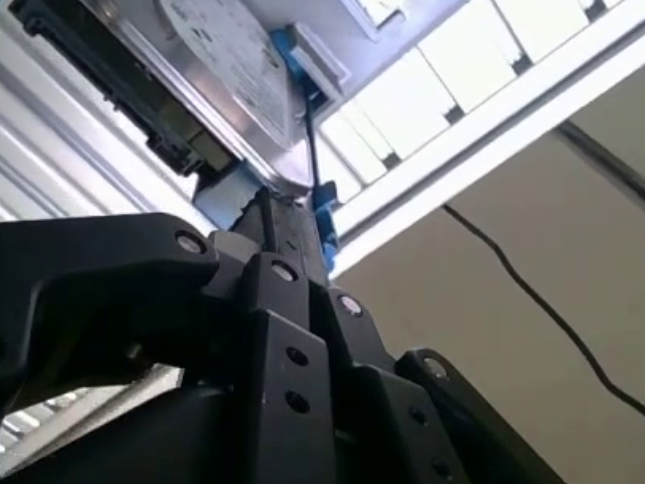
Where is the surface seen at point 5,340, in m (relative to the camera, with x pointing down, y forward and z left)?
(0.012, 0.070, 0.037)

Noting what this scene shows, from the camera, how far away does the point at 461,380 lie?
118 mm

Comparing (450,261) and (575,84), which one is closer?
(575,84)

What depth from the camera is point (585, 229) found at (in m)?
1.307

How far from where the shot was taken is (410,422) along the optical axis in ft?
0.301

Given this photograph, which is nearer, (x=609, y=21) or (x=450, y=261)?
(x=609, y=21)

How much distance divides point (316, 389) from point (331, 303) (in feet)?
0.113

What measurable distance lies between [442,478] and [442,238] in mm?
1238

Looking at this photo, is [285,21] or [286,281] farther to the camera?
[285,21]

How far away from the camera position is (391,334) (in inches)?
56.44

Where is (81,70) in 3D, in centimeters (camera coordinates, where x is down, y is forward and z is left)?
(-4.3, 15.2, 6.0)

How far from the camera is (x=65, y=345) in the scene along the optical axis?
9.2 centimetres

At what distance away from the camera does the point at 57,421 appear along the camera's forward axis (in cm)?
42.2

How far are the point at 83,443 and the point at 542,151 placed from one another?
1.231m

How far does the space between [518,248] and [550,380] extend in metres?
0.419

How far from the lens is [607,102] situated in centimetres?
118.5

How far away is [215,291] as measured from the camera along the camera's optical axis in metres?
0.110

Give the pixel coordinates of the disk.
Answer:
(189, 23)
